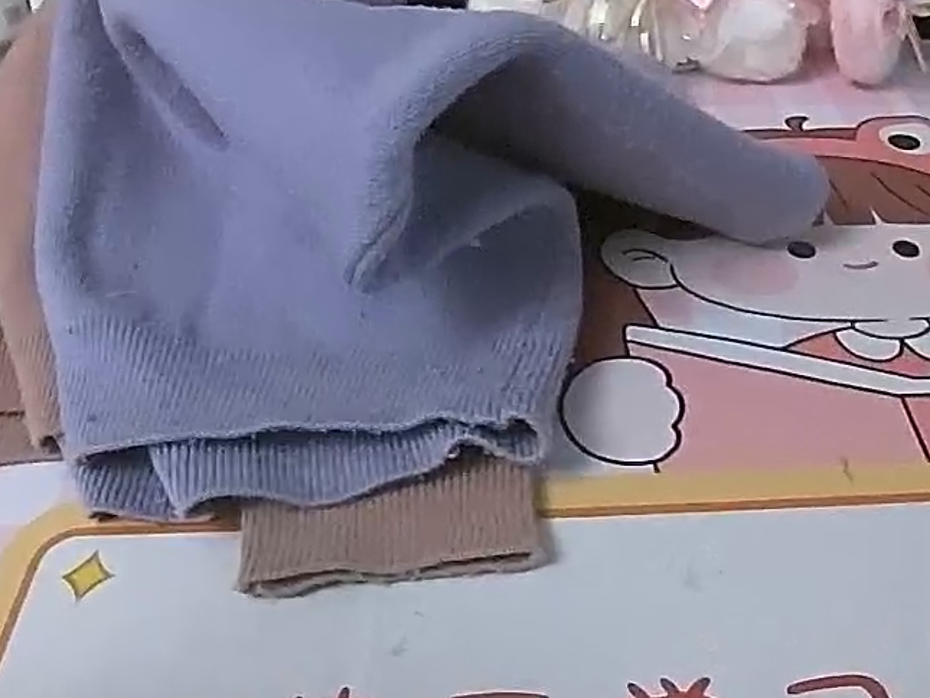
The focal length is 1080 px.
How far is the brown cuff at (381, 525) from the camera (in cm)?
26.4
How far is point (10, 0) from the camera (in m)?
0.56
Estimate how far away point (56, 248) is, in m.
0.29
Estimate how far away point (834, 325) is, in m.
0.32
